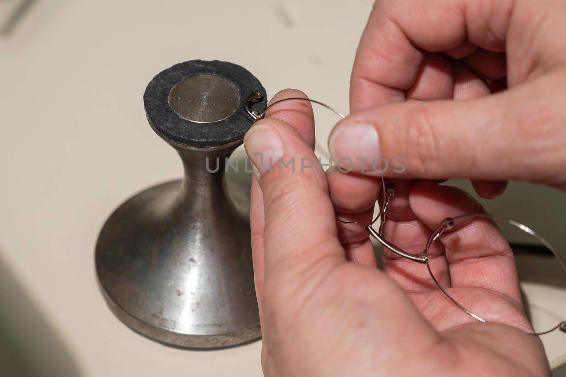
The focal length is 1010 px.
The distance from the camera to the metal anvil stand is 15 inches.
Relative to the camera, the black rubber pad sits at a depth of 13 inches.
The distance between the lens and the spot at (342, 319) is 12 inches.
From the look of it, the spot at (403, 336) is 12 inches from the camera.
